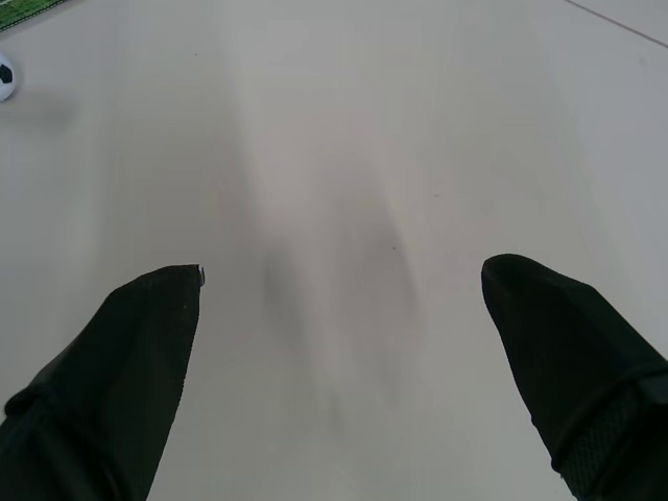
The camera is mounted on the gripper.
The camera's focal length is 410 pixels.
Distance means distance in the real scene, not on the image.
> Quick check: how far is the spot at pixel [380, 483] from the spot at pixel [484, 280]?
70 mm
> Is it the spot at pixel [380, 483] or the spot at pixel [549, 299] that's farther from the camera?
the spot at pixel [380, 483]
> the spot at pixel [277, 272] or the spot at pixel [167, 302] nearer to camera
the spot at pixel [167, 302]
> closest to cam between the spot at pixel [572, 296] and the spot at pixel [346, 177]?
the spot at pixel [572, 296]
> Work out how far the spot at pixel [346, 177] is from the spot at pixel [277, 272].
51 mm
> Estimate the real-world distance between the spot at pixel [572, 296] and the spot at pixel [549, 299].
4 mm
